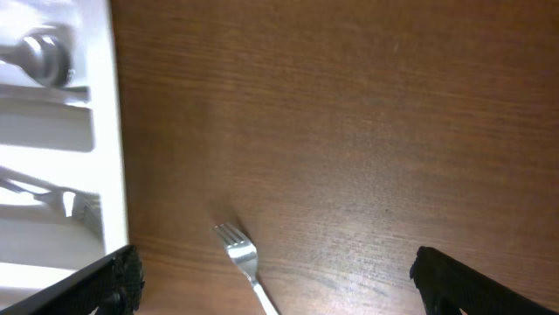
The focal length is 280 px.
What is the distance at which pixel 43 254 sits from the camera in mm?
243

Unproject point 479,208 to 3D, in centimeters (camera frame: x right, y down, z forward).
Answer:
(18.2, 4.7, 25.1)

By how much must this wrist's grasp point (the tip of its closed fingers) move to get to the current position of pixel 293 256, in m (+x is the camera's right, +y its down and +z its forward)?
(0.016, 0.061, 0.176)

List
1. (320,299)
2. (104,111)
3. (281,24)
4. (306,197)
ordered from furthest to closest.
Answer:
(320,299) → (306,197) → (281,24) → (104,111)

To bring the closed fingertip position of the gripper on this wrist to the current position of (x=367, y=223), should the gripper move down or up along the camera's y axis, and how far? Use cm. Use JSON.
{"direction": "down", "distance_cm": 2.7}

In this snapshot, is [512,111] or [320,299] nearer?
[512,111]

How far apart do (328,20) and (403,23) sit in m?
0.06

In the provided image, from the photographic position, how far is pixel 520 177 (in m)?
0.24

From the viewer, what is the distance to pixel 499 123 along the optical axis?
0.23 m

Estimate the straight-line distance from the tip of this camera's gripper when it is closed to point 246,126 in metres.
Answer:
0.16

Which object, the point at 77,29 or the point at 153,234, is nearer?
the point at 77,29

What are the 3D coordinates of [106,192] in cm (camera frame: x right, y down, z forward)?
(-12.4, 2.6, 20.5)

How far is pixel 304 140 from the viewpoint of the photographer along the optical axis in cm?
24.0

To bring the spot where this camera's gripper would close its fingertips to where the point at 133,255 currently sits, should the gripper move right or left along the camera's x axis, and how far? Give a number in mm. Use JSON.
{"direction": "left", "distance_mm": 46}

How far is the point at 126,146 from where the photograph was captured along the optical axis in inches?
9.71

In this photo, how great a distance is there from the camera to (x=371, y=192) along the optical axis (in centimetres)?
25.0

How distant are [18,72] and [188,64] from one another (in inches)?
5.55

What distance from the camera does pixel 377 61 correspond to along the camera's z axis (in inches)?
8.67

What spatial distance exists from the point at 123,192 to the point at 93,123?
5.2 cm

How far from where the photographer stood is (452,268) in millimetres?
76

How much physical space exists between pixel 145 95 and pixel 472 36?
0.859ft

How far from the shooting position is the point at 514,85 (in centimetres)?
22.1

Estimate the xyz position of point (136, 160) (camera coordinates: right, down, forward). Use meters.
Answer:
(-0.124, 0.004, 0.250)

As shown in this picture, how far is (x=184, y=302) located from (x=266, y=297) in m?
0.09

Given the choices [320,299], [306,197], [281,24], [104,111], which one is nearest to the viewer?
[104,111]

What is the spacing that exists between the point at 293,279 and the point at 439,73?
0.737ft

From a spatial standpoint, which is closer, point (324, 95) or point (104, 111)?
point (104, 111)
